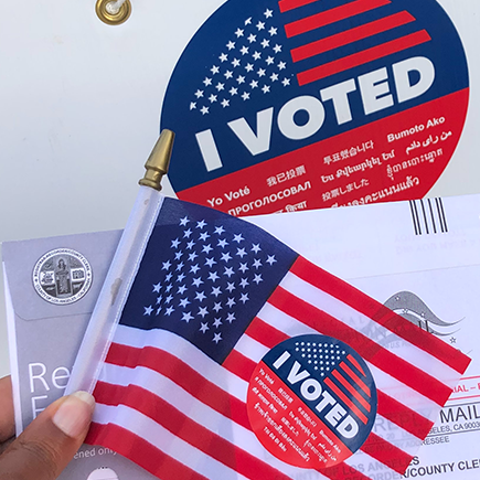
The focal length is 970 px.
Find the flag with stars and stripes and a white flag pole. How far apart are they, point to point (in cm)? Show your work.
Flag with stars and stripes: pixel (266, 387), depth ≈ 38.6 cm
White flag pole: pixel (123, 270), depth ≈ 38.2 cm
Offset across the image ≈ 7.3 cm
Depth offset = 38.6 − 38.2 = 0.4 cm
Total distance = √(offset across the image² + depth offset²) = √(7.3² + 0.4²) = 7.3 cm
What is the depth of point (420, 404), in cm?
38.8
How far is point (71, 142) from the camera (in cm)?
48.3
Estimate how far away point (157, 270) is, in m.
0.386
